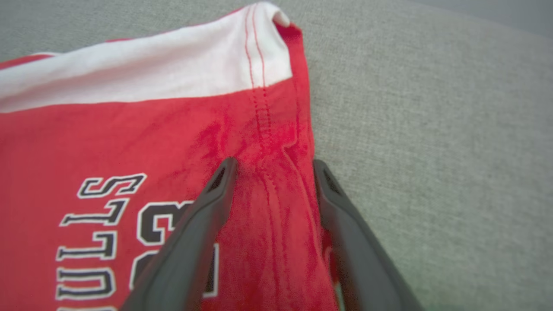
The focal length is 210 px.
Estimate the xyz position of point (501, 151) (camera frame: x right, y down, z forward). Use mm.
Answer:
(108, -1, 97)

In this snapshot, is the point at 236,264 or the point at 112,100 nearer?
the point at 236,264

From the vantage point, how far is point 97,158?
0.09m

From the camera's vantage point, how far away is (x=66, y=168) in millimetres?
92

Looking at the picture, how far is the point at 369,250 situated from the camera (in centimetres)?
6.3

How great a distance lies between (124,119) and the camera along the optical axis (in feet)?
0.33

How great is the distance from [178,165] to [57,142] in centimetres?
6.0

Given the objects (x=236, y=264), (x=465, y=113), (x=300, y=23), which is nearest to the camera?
(x=236, y=264)

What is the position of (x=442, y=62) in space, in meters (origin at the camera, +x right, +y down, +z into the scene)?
(0.093, -0.051, 0.116)

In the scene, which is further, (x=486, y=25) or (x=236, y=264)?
(x=486, y=25)

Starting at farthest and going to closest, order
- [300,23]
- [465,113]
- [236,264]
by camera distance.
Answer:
1. [300,23]
2. [465,113]
3. [236,264]

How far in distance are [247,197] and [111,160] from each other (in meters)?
0.06

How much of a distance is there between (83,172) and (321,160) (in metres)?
0.11

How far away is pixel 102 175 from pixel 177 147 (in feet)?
0.11

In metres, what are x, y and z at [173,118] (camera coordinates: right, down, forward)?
(-0.049, -0.017, 0.101)

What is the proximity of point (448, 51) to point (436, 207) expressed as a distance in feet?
0.31

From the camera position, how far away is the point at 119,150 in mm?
95

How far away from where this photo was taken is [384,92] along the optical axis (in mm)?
107

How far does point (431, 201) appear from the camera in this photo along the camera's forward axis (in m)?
0.09

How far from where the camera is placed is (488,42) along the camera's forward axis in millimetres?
126

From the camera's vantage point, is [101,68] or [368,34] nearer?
[101,68]

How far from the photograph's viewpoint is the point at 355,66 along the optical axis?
0.11m

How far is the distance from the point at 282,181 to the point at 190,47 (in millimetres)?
79
